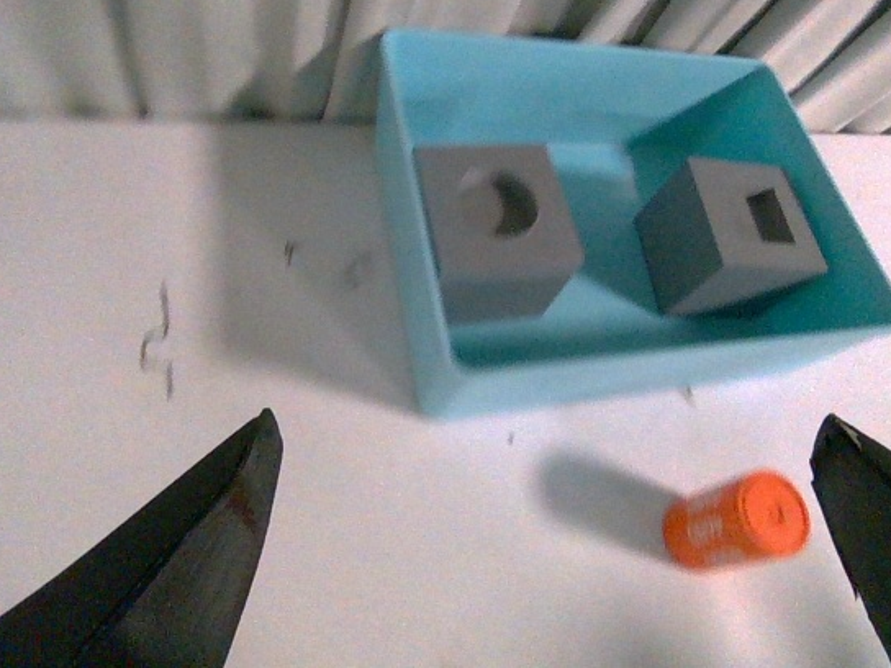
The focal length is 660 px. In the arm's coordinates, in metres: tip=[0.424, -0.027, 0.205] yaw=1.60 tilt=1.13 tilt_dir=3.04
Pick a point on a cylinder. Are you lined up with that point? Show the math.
Cylinder: pixel (737, 518)
Spot straight below the gripper: (325, 625)
Gap right in the picture ≈ 0.202 m
Gap up in the picture ≈ 0.053 m
Picture right, in the arm's axes = (cos(yaw), sin(yaw)) = (cos(1.60), sin(1.60)) = (-0.029, 1.000)
Picture up, in the arm's axes = (-sin(yaw), cos(yaw)) = (-1.000, -0.029)
Move = gap right × picture right + gap up × picture up = 0.202 × (-0.029, 1.000) + 0.053 × (-1.000, -0.029) = (-0.059, 0.200) m
Goal = tip + move = (0.424, -0.027) + (-0.059, 0.200) = (0.365, 0.173) m
Length of the move = √((-0.059)² + 0.200²) = 0.209 m
Lined up (within 0.02 m)? 0.209 ≥ 0.02, so no
